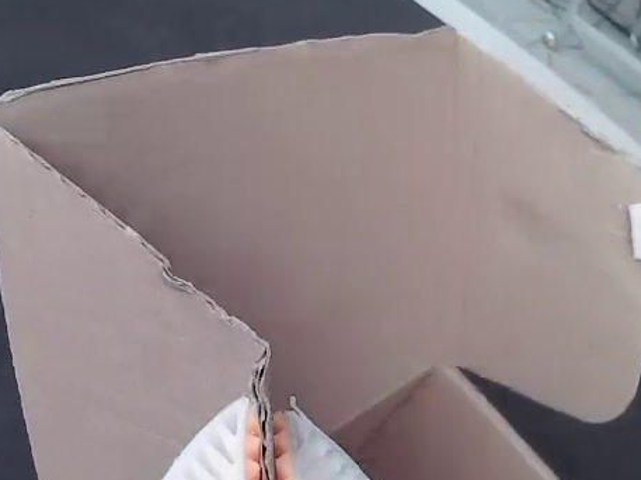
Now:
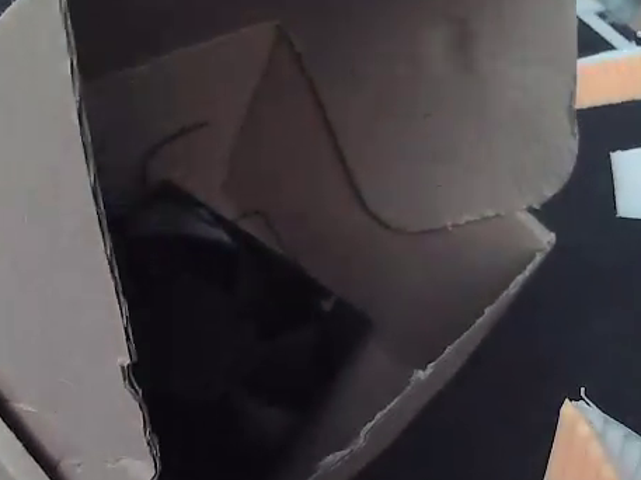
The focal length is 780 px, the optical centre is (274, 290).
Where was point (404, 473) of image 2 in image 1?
out of view
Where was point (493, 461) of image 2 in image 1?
out of view
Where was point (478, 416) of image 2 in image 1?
out of view
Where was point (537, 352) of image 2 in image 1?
out of view
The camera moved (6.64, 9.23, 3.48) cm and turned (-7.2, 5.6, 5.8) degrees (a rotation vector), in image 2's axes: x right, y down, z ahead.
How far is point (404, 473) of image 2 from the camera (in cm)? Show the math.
Same point in image 1: out of view, so can't triangulate
Depth ≈ 27.8 cm
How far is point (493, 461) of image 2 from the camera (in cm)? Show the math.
Same point in image 1: out of view, so can't triangulate
Depth ≈ 29.2 cm
